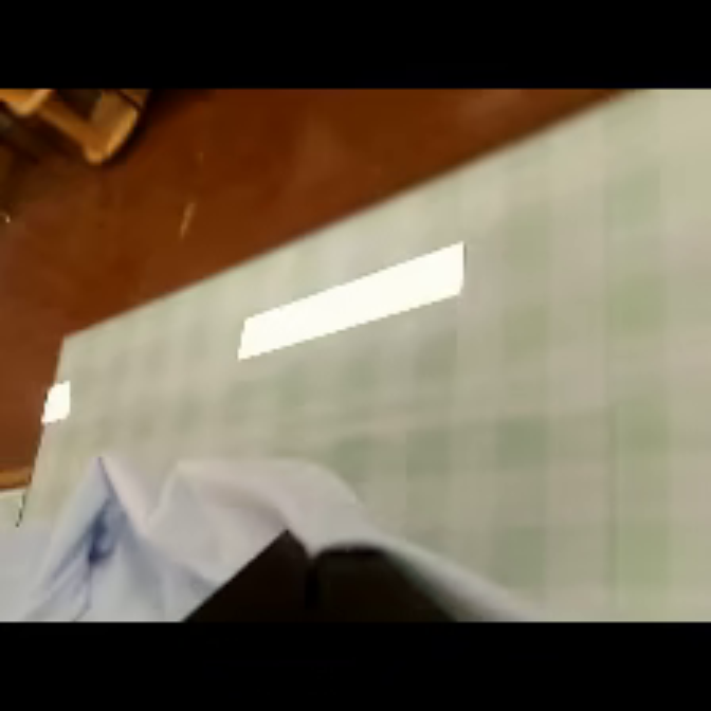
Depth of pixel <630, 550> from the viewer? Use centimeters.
Approximately 44.5 cm

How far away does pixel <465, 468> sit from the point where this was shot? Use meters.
Approximately 0.533 m

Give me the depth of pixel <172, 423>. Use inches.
Approximately 30.4 in

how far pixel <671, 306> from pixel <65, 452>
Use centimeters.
Approximately 69.4 cm

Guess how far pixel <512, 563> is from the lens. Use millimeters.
Approximately 490 mm

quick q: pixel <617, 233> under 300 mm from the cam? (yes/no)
No

